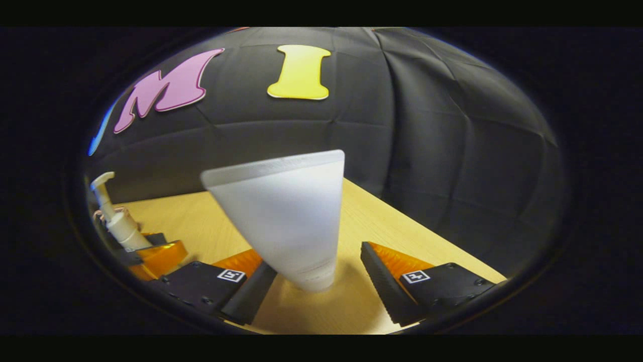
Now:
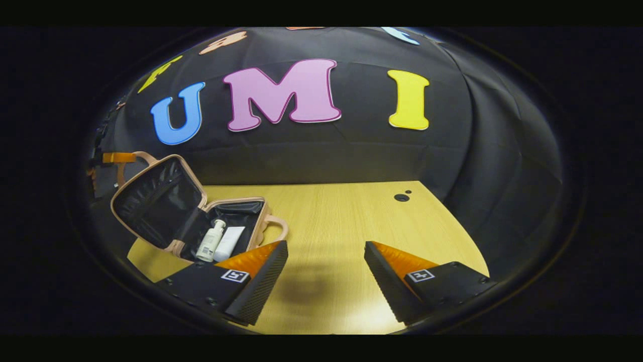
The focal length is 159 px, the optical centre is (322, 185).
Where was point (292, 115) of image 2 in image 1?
[157, 105]
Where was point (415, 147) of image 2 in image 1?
[315, 123]
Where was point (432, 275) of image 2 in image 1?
on the gripper
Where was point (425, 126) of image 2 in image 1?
[323, 96]
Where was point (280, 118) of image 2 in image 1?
[147, 111]
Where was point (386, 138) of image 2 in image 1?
[268, 114]
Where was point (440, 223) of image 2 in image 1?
[378, 222]
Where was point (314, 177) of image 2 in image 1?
[187, 185]
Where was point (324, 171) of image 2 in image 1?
[195, 174]
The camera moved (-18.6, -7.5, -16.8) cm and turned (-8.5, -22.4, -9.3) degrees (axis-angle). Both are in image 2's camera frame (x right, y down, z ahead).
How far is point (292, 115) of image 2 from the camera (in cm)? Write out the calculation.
Same point in image 1: (157, 105)
Lens distortion: too large to triangulate
Depth by eye: about 44.4 cm
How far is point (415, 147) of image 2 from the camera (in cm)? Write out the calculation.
Same point in image 1: (315, 123)
Lens distortion: too large to triangulate
Depth by eye: about 51.9 cm
